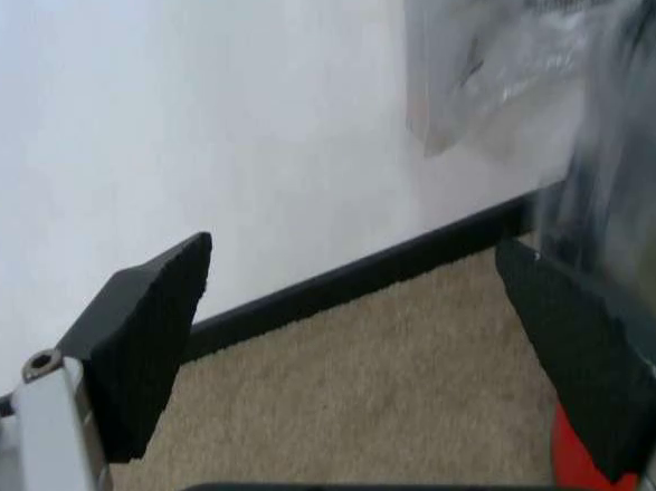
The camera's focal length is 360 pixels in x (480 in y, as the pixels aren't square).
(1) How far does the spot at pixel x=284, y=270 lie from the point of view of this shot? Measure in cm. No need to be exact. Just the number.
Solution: 49
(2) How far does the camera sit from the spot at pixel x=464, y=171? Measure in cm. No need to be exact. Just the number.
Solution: 46
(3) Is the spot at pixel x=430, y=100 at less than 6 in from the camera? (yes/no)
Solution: no
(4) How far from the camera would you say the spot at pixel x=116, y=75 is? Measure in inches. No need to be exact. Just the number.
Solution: 13
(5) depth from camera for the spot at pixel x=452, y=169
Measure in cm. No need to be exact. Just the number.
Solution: 45
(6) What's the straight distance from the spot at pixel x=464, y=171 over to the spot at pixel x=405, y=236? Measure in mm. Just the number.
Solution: 97
